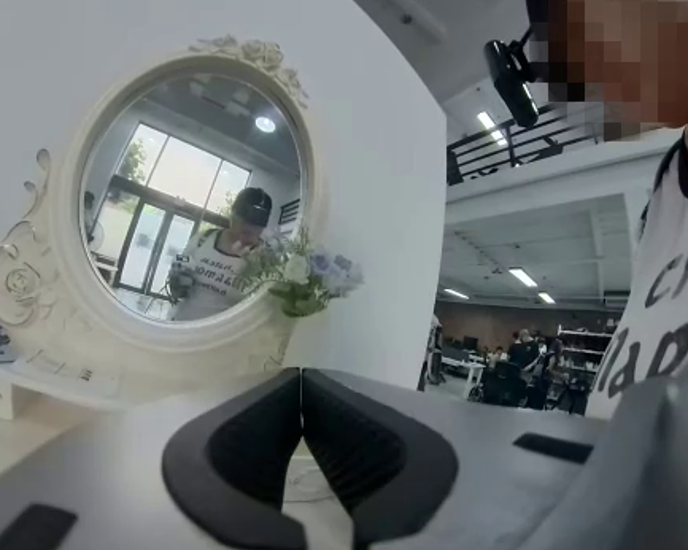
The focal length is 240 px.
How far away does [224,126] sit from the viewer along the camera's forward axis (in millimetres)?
409

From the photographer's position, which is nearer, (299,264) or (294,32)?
(299,264)

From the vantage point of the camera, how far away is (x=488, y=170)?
2.965 m

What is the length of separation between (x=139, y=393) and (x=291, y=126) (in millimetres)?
609

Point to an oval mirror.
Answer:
[193, 220]

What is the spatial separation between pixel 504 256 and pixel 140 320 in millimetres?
4726

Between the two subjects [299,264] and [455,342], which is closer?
[299,264]

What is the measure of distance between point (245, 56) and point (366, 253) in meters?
0.562

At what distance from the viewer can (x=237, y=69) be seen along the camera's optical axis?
0.383 meters

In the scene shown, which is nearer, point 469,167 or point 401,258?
point 401,258

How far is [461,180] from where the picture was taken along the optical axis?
10.181 ft

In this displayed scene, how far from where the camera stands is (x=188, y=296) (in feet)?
1.262

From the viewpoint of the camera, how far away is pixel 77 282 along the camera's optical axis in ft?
0.787

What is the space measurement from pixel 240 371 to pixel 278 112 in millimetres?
577

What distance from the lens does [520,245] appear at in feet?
11.150

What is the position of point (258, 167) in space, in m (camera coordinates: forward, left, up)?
(0.461, 0.180, 0.231)

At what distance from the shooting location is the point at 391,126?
2.360ft

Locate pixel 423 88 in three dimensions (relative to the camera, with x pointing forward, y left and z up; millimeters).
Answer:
(891, -387, 816)
